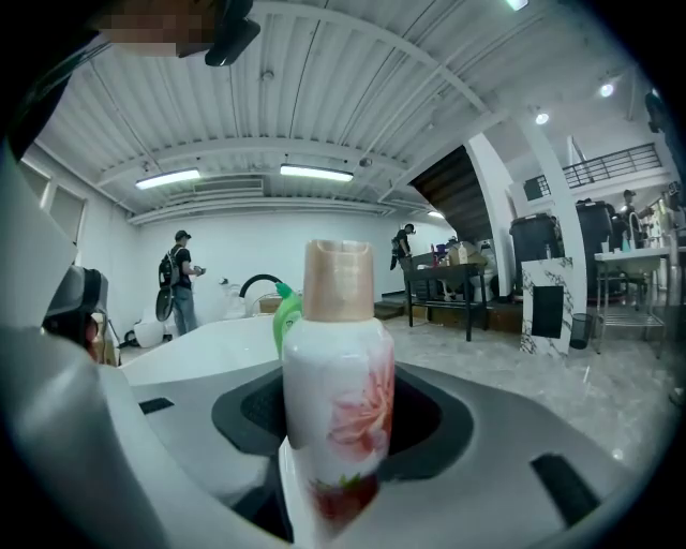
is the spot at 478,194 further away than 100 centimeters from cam Yes
